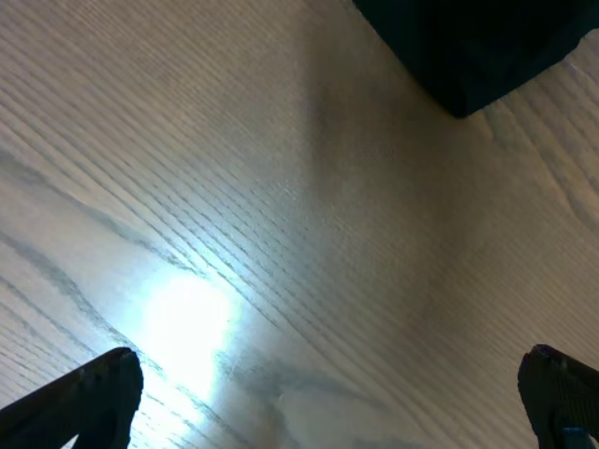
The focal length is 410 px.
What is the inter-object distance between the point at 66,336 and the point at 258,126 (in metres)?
0.18

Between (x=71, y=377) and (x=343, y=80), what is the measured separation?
0.21 meters

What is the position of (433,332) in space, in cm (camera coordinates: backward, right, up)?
(-26.5, 9.0, -7.2)

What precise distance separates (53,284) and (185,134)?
12.4cm

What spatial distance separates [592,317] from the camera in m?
0.27

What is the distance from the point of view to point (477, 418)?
274 millimetres

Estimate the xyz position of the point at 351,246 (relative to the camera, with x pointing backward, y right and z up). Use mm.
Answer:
(-257, 33, -14)

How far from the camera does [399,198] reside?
253 millimetres

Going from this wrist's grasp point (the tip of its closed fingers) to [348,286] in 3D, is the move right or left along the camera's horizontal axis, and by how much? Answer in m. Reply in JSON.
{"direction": "right", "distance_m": 0.025}

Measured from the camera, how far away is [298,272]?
0.850 ft

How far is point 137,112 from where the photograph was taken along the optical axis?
0.24 metres

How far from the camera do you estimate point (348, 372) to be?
10.58 inches

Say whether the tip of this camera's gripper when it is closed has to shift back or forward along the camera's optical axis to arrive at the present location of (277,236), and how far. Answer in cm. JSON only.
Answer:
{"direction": "forward", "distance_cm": 16.1}

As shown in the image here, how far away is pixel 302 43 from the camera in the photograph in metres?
0.24

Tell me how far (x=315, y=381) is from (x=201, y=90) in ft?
0.65

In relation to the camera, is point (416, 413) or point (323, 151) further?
point (416, 413)

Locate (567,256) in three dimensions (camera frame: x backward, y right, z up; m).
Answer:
(-0.259, 0.181, -0.022)

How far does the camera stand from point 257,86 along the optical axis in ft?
0.80

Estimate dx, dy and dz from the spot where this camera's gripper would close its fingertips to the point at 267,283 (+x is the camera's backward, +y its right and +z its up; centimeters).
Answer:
(-16.5, -2.7, -0.4)

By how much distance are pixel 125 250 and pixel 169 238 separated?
2.7 cm

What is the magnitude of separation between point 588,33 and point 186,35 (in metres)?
0.24

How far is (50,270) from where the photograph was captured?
0.848 ft

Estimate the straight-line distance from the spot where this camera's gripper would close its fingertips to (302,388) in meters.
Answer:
0.19

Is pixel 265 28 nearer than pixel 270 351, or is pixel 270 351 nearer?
pixel 265 28

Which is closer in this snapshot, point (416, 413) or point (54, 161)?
point (54, 161)
